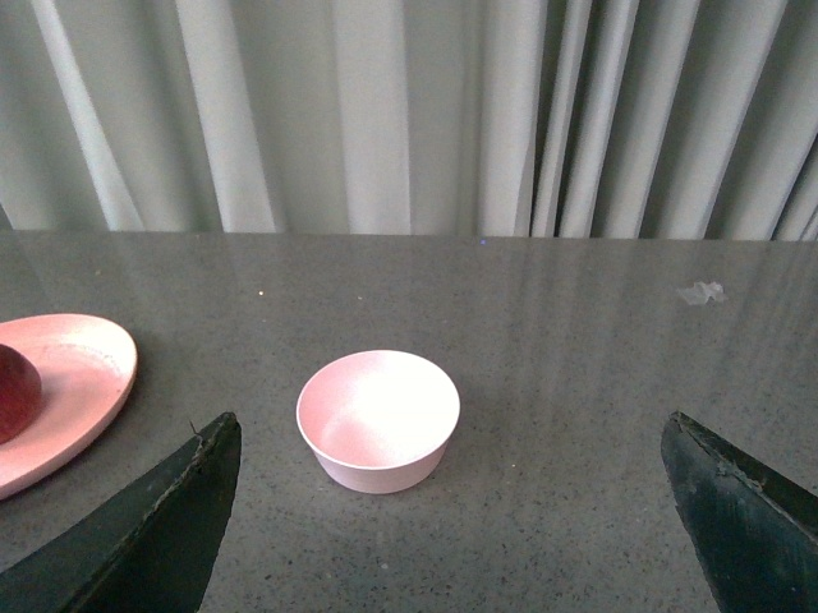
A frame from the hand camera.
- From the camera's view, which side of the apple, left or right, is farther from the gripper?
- Left.
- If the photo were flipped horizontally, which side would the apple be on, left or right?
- Right.
